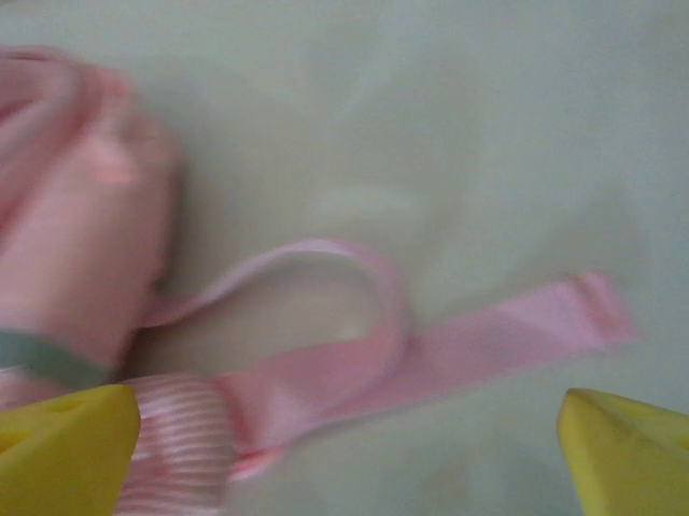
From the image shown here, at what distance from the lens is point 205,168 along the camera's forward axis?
209 millimetres

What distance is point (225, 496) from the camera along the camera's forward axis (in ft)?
0.441

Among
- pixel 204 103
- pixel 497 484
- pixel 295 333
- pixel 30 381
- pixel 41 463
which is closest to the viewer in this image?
pixel 41 463

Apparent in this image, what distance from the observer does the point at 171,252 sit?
0.187m

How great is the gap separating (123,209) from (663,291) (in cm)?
18.5

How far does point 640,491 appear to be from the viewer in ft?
0.230

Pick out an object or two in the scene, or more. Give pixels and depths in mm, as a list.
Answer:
- looped side strap [431,344]: 150 mm

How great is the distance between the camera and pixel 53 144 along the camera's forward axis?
0.475 ft

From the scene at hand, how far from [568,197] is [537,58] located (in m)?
0.084

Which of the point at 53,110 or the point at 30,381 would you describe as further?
the point at 53,110

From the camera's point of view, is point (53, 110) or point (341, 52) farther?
point (341, 52)

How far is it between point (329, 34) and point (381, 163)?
104 millimetres

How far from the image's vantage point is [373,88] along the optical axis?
21.6 centimetres

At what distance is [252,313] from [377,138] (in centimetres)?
10.0

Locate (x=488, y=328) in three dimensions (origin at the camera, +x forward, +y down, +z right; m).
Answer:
(0.150, 0.025, 0.052)

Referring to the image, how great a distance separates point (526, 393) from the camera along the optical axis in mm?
138

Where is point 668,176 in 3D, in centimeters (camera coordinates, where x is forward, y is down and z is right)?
(16.6, -3.2, 12.9)

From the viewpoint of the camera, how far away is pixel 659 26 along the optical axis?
205 mm
